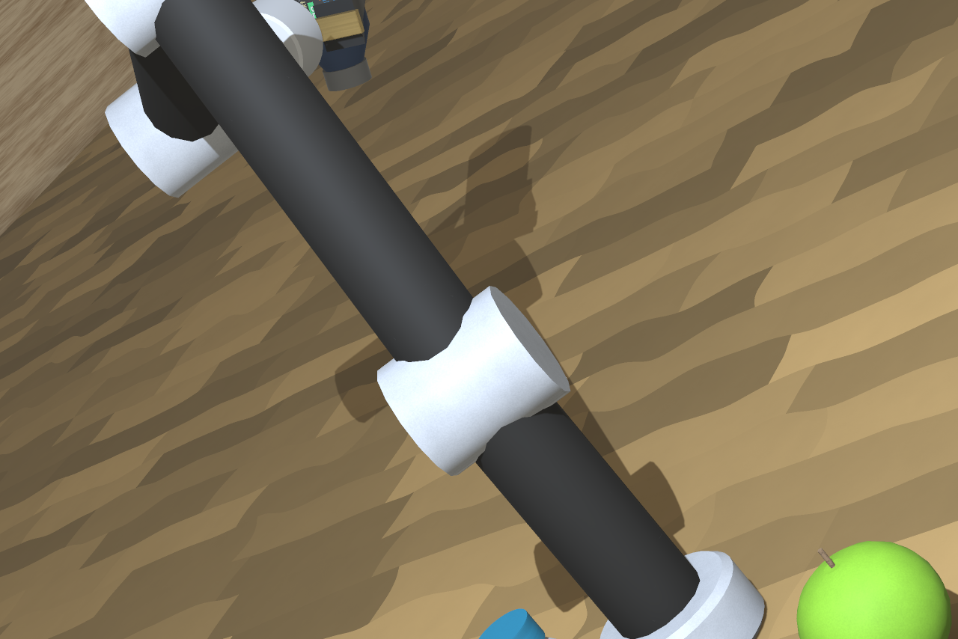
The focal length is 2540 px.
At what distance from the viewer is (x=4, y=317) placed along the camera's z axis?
11.804ft

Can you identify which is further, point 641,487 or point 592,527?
point 641,487

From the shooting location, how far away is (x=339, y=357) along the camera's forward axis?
2229mm

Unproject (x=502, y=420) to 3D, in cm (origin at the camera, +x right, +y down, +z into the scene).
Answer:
(1.1, 4.9, 122.7)

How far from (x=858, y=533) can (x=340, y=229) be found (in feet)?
1.01

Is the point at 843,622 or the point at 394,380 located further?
the point at 394,380

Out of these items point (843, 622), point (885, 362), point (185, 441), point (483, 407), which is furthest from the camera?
point (185, 441)

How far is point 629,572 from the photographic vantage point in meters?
1.26

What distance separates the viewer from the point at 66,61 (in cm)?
453.1

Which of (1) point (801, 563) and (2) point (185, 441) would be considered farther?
(2) point (185, 441)

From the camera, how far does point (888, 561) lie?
3.669ft

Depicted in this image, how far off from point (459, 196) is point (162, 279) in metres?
0.74

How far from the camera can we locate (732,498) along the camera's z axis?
1.43 meters

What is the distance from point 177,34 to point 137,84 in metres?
0.20

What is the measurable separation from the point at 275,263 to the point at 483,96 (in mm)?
284

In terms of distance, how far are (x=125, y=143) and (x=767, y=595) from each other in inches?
17.08

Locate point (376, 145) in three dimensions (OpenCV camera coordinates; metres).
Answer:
(-0.116, -0.196, 2.849)

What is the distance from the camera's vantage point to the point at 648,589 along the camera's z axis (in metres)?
1.26

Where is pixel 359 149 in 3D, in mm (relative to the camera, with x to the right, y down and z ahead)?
(-59, -84, 1245)

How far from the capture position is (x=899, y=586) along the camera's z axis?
111.0 cm

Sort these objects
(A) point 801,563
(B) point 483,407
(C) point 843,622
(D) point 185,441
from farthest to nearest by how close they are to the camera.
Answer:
(D) point 185,441 > (A) point 801,563 > (B) point 483,407 > (C) point 843,622

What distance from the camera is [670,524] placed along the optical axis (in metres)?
1.46

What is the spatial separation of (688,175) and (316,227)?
2.570 ft
